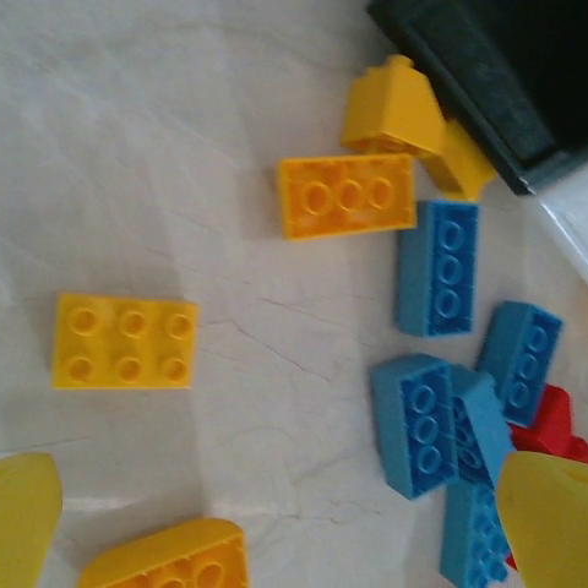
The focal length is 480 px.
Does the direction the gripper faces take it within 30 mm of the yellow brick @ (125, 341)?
No

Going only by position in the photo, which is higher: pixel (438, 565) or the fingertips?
The fingertips

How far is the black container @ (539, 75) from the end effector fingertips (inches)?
Around 8.1 in

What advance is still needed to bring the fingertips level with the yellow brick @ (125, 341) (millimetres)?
Around 75 mm

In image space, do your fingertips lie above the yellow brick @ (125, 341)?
No

